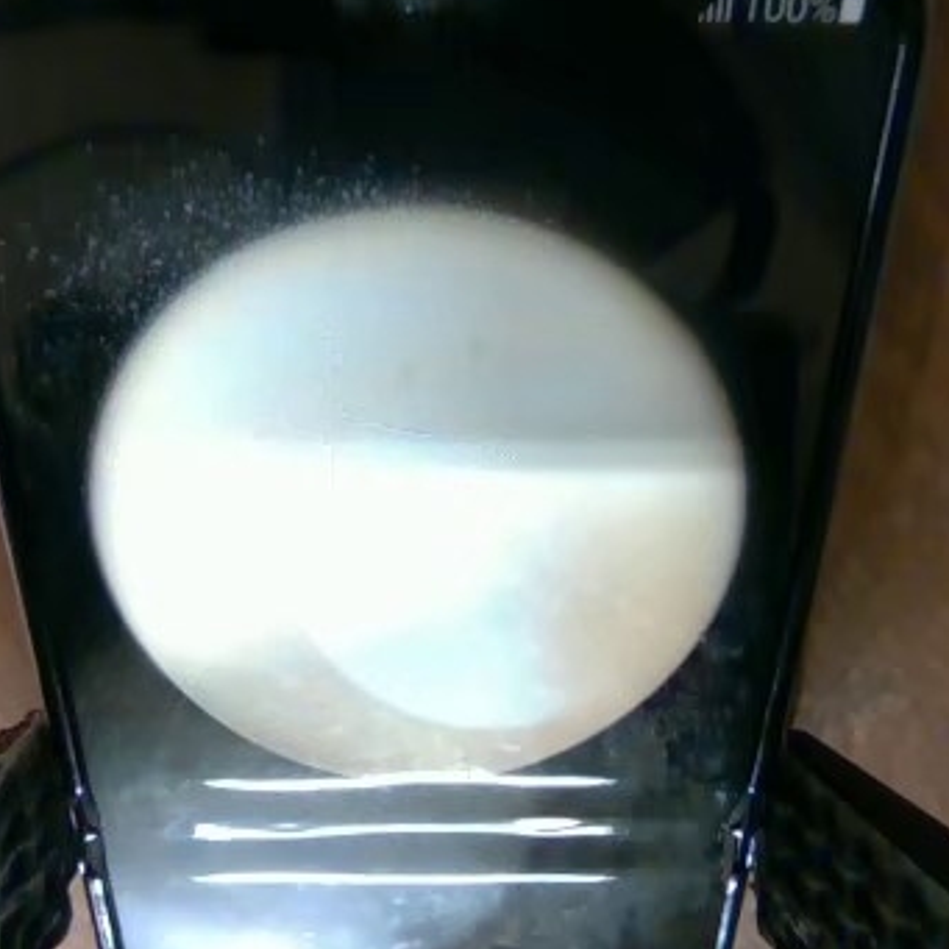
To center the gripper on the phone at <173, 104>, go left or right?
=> left
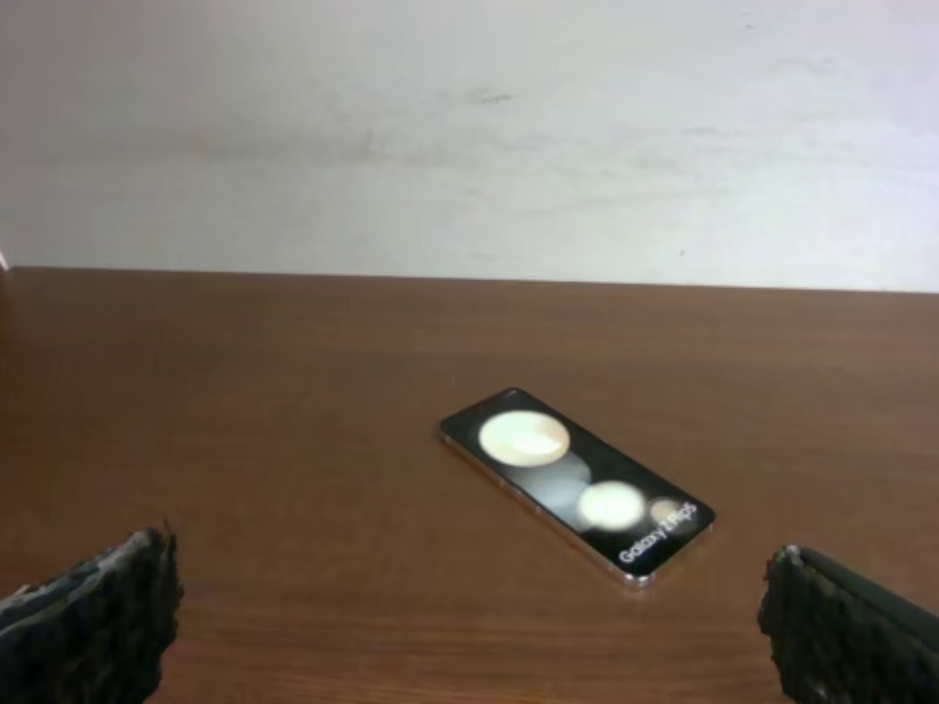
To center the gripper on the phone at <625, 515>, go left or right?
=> right
